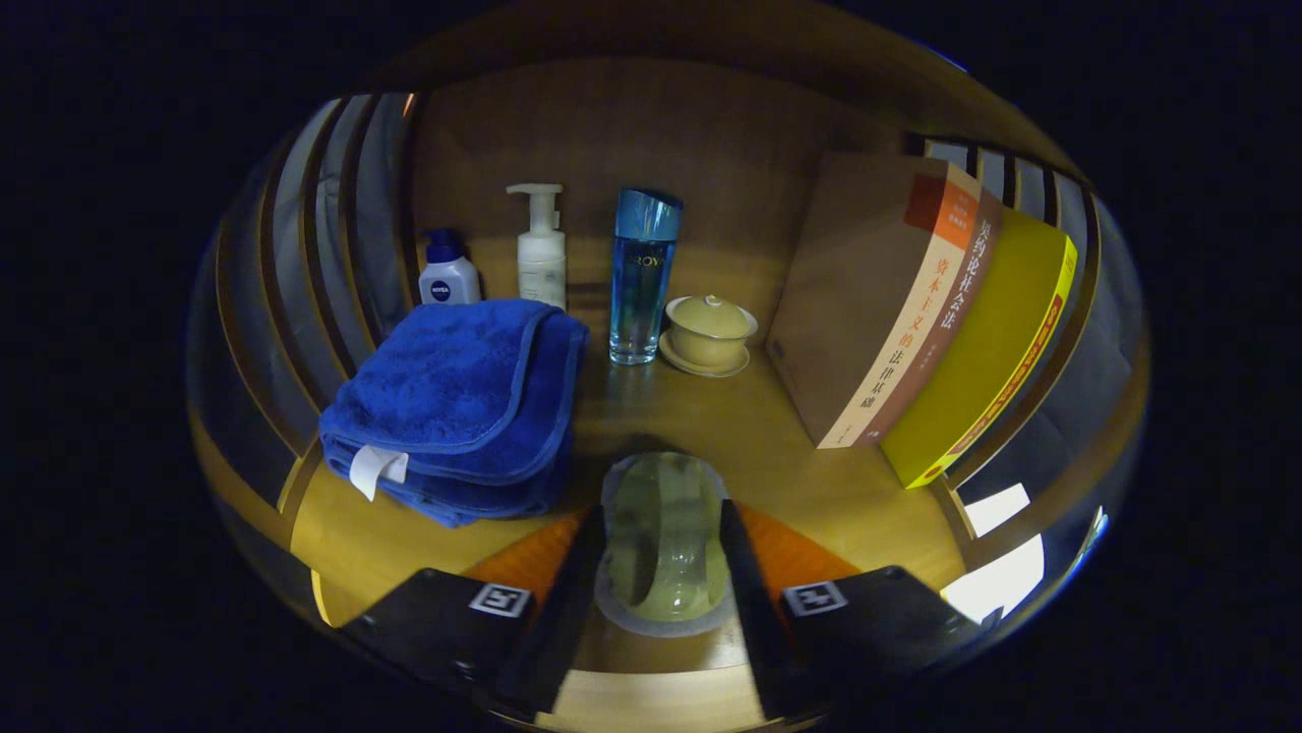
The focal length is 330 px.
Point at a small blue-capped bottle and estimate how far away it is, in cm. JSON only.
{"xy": [648, 212], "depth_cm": 22.5}
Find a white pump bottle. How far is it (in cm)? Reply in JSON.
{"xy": [540, 256], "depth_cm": 27.2}
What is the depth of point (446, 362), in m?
0.17
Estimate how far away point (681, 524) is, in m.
0.13
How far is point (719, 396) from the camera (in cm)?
30.3
